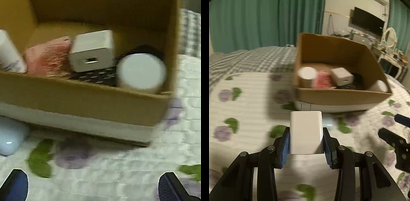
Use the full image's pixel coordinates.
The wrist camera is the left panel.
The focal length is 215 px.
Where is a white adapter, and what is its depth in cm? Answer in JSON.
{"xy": [92, 50], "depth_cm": 23.3}
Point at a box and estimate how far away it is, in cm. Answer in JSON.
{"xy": [59, 91], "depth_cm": 15.0}
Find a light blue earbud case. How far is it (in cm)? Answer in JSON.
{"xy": [3, 134], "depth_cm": 21.9}
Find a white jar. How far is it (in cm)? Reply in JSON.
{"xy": [141, 72], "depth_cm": 14.6}
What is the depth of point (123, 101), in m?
0.141
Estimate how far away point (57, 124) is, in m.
0.204
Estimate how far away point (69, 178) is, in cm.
20.2
